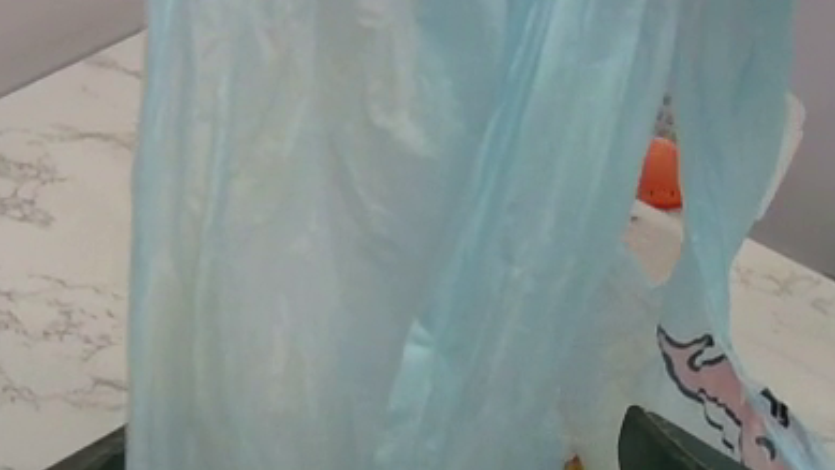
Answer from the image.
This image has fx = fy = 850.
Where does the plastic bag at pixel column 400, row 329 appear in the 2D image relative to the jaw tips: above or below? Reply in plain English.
In the 2D image, the plastic bag at pixel column 400, row 329 is above the jaw tips.
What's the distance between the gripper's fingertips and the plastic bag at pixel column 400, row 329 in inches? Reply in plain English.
The plastic bag lies roughly 2.1 inches from the fingertips.
